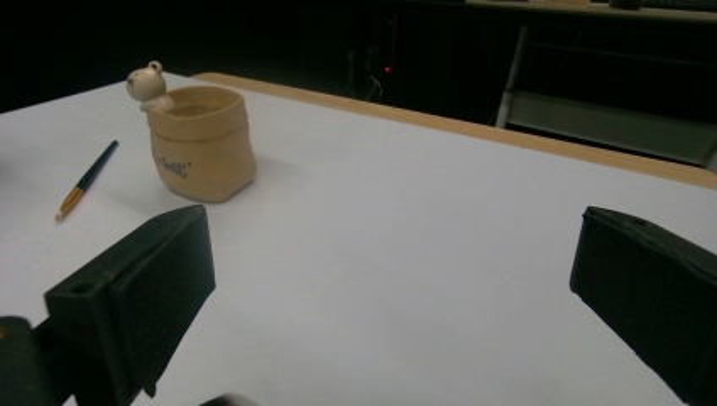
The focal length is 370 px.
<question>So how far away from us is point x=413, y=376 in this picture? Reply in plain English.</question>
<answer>About 18.4 cm from the camera.</answer>
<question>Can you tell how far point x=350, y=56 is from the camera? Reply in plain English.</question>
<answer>Looks like 171.2 cm.</answer>
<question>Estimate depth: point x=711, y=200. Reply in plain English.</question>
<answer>Roughly 31.4 cm.</answer>
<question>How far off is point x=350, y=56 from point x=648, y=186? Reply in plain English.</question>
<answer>I'd say 156.1 cm.</answer>
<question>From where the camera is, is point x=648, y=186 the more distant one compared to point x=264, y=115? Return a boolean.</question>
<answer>False</answer>
